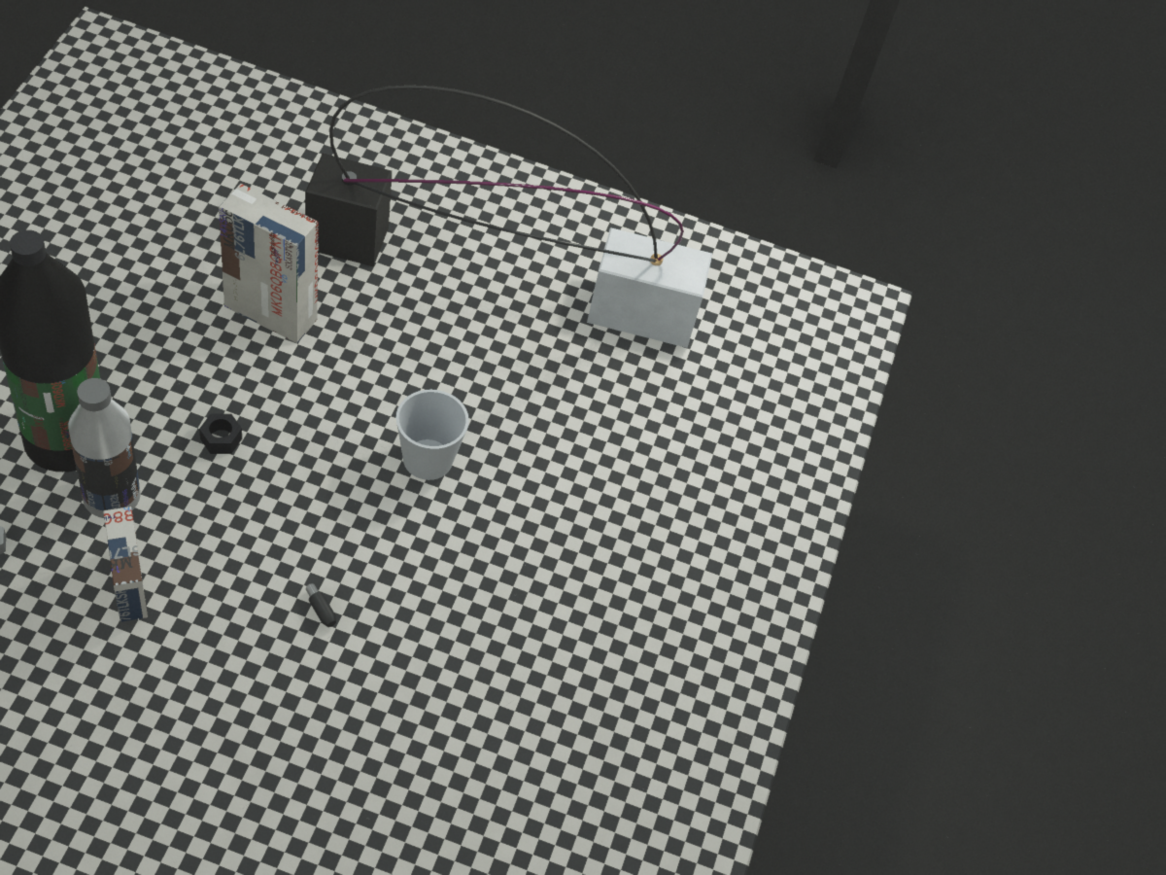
**Quick check: how far is the box @ <125, 564> from the bottle @ <45, 348>?**
About 0.7 feet

**which is deeper pixel <855, 565> or the plug @ <321, 606>**
Pixel <855, 565>

**Give the depth of pixel <162, 165> relative to the camera.**
About 6.5 feet

**Is the camera more than 7 feet away from the bottle @ <45, 348>? Write 1 for yes and 0 for no.**
0

**Please determine whether pixel <865, 671> is closer to the camera than the box @ <125, 564>. Write 1 for yes and 0 for no.**
0

**I need to know: is the nut @ <218, 425> over 10 feet from the camera? Write 1 for yes and 0 for no.**
0

**How far into the scene is pixel <508, 165>, counting from the camera?**
About 6.8 feet

**Camera distance of pixel <696, 256>?**
About 6.2 feet

